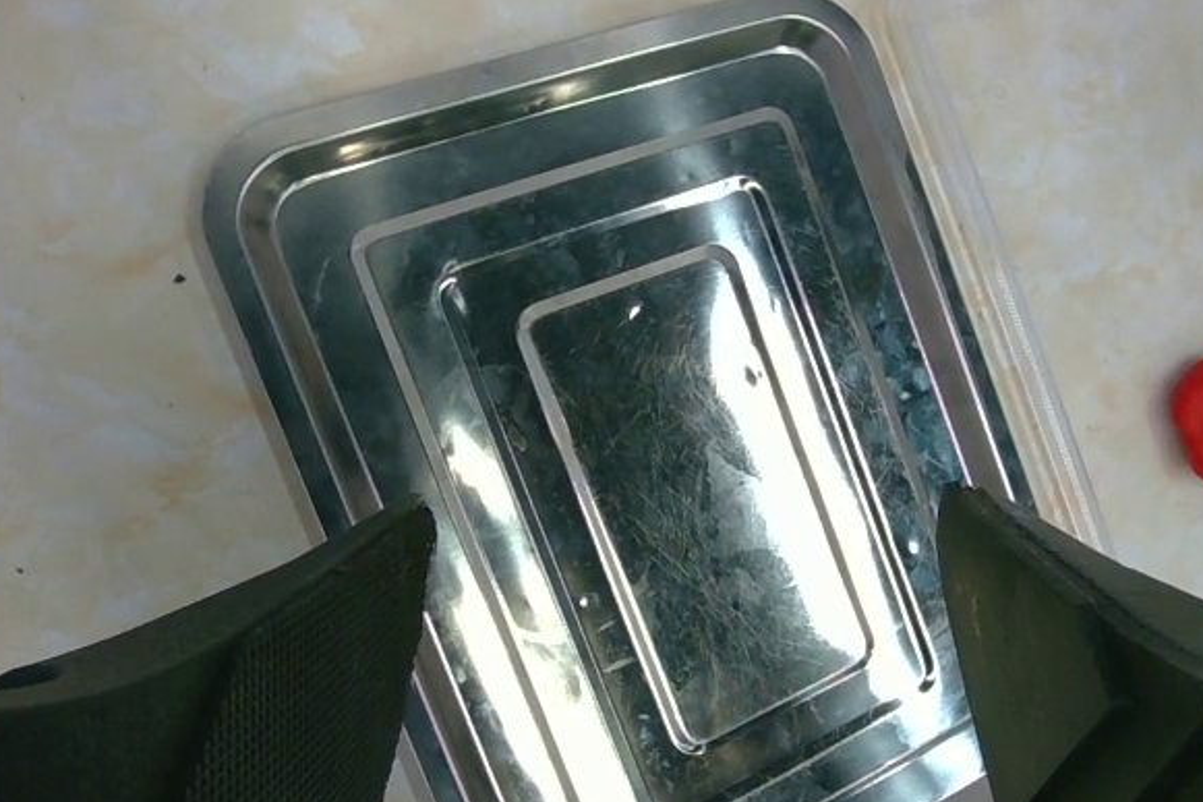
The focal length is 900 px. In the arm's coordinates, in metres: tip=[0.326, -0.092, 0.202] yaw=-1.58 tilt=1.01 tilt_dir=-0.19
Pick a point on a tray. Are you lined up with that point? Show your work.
Tray: pixel (282, 212)
Where the gripper would land if lowered straight down: (560, 503)
Error right in the image ≈ -0.097 m
Error up in the image ≈ 0.098 m
Image right, in the arm's axes = (cos(yaw), sin(yaw)) = (cos(-1.58), sin(-1.58)) = (-0.009, -1.000)
Image up, in the arm's axes = (-sin(yaw), cos(yaw)) = (1.000, -0.009)
Move = error right · image right + error up · image up = -0.097 · (-0.009, -1.000) + 0.098 · (1.000, -0.009) = (0.099, 0.096) m
Target = tip + move = (0.326, -0.092) + (0.099, 0.096) = (0.425, 0.004) m
Distance to move = √(0.099² + 0.096²) = 0.138 m
Lined up (within 0.02 m)? 0.138 ≥ 0.02, so no
